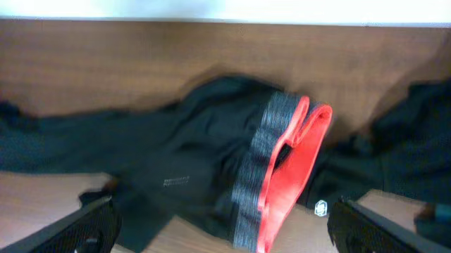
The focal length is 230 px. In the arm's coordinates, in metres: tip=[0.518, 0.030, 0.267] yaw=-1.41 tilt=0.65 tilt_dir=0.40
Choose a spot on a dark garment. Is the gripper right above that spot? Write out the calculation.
Dark garment: pixel (397, 162)
Going straight down, the gripper lands at: (255, 181)
Offset right in the image ≈ 0.182 m
Offset up in the image ≈ 0.026 m
Image right, in the arm's axes = (cos(yaw), sin(yaw)) = (cos(-1.41), sin(-1.41)) = (0.160, -0.987)
Image up, in the arm's axes = (-sin(yaw), cos(yaw)) = (0.987, 0.160)
Move = offset right × image right + offset up × image up = 0.182 × (0.160, -0.987) + 0.026 × (0.987, 0.160) = (0.055, -0.175) m
Target = tip + move = (0.518, 0.030) + (0.055, -0.175) = (0.573, -0.145) m
Length of the move = √(0.055² + (-0.175)²) = 0.183 m
Lined up (within 0.02 m)? 0.183 ≥ 0.02, so no
